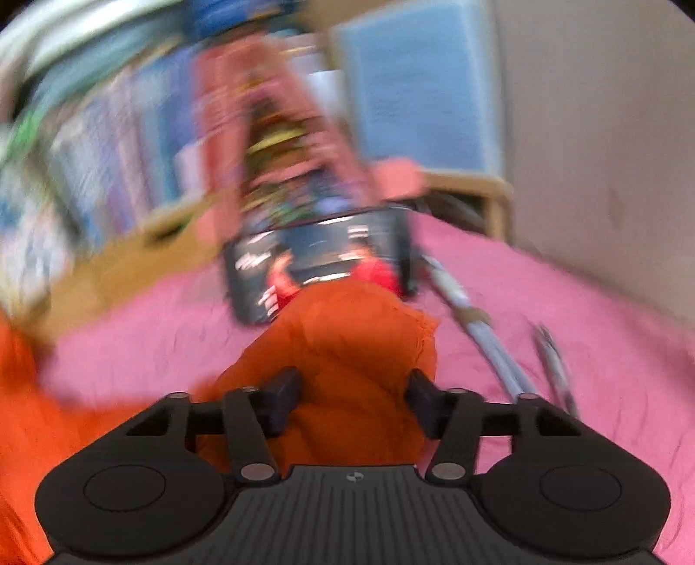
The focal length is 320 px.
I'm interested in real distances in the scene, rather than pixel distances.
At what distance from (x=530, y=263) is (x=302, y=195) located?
208 millimetres

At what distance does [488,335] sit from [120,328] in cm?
37.6

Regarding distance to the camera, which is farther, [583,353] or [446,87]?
[446,87]

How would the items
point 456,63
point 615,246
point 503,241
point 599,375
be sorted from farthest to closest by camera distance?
point 503,241 → point 456,63 → point 615,246 → point 599,375

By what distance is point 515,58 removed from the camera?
191 mm

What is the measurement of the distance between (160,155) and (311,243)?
300mm

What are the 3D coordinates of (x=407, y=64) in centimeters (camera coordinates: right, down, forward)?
(5.1, -22.6, 25.3)

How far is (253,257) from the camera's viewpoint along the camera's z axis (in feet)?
0.838

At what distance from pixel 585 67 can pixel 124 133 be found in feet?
1.679

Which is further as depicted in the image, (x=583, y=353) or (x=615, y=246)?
(x=615, y=246)

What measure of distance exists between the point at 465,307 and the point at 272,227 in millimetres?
161

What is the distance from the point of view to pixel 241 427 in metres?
0.073

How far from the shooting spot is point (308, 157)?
0.245 meters

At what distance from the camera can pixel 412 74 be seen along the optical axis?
25.6cm

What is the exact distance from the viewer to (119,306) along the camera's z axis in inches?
13.93

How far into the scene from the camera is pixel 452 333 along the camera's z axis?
211 mm

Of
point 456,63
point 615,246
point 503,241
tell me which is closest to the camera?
point 615,246

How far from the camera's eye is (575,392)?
0.490ft

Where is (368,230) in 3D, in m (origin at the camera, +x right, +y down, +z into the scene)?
(0.010, -0.052, 0.248)

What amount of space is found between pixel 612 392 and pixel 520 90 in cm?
23.8

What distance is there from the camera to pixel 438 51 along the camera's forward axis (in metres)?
0.226

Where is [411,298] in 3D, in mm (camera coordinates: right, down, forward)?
(43, 0, 246)

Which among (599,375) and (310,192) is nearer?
(599,375)
